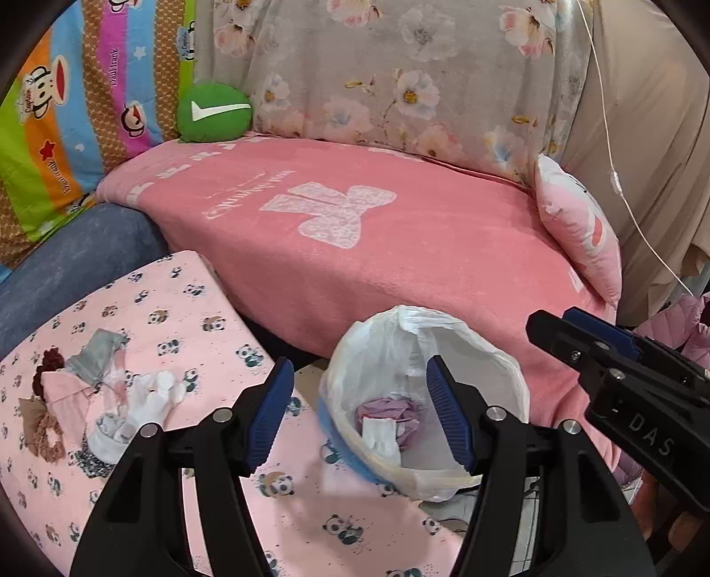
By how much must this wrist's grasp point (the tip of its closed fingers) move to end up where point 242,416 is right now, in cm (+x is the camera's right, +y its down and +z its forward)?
(-4.0, 0.7, -5.2)

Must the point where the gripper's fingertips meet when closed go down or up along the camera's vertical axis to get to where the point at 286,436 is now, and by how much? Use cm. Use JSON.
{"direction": "down", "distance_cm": 11.4}

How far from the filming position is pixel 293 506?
7.50 inches

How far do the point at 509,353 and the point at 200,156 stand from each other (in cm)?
100.5

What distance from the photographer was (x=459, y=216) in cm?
56.6

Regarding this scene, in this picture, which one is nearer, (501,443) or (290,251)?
(501,443)

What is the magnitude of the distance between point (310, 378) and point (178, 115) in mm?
1171

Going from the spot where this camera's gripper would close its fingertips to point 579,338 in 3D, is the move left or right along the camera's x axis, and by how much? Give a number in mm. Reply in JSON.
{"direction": "right", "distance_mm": 101}

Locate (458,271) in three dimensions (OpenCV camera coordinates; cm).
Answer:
(15.6, -3.2, 42.2)

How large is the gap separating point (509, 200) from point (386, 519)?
82.4 cm

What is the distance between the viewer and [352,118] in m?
0.852

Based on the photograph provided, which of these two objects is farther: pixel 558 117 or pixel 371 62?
pixel 371 62

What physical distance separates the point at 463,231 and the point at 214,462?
0.553 meters

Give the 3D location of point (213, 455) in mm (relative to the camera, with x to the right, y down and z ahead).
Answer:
(-42, 46, 58)

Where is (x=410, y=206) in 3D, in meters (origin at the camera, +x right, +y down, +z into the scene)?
(0.106, -0.185, 0.569)

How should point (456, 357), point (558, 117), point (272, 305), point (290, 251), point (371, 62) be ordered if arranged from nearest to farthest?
point (456, 357) < point (290, 251) < point (272, 305) < point (558, 117) < point (371, 62)

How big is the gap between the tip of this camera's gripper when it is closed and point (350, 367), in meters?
0.181

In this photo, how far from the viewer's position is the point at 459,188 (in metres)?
0.691

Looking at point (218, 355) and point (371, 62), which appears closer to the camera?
point (218, 355)

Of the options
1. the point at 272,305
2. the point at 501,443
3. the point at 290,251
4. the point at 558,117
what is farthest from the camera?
the point at 558,117

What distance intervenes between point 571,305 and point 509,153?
596 mm

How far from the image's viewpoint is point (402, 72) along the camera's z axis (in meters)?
0.664

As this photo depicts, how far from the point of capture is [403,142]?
0.858 metres

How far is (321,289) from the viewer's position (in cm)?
43.1

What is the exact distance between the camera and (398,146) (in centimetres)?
88.0

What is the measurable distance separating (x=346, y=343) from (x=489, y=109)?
2.738 ft

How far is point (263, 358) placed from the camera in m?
0.311
